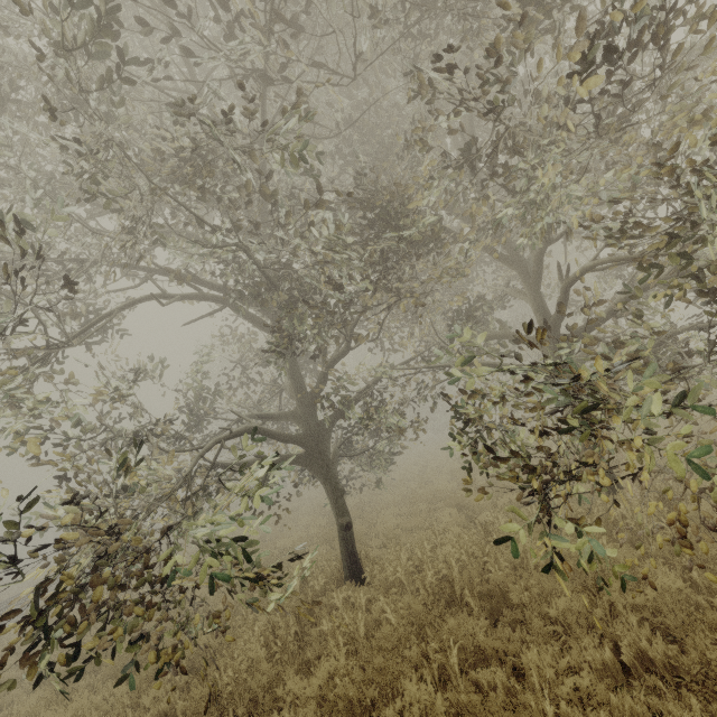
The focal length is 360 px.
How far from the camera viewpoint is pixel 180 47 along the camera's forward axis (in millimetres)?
4887

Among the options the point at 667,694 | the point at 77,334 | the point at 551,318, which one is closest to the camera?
the point at 667,694

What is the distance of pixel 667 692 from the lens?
338 cm

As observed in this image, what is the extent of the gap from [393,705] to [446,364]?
5.78 m

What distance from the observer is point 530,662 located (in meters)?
3.77

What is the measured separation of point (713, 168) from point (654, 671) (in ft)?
16.8

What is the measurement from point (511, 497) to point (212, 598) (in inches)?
326

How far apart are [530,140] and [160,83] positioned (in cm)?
961

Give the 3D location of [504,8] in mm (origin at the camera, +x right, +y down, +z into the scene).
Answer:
(1138, -2726, 2791)

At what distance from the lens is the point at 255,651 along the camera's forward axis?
5.76 m

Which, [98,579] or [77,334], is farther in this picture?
[77,334]

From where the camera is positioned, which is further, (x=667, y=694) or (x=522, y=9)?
(x=522, y=9)

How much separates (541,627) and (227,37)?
9.20 metres

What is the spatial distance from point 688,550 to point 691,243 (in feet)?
9.29

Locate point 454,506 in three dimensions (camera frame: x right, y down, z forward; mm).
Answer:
(2904, 4500, 10867)

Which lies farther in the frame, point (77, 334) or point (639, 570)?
point (77, 334)

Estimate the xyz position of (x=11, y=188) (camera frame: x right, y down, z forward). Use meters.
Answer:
(-6.59, -3.23, 6.81)

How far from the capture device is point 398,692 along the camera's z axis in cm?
434

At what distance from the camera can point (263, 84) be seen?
19.5 feet

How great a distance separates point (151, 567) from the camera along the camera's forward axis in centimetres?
409

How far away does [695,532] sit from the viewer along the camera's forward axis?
3.18 meters

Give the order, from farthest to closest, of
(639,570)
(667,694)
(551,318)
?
(551,318), (639,570), (667,694)

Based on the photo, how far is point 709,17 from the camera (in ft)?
9.73
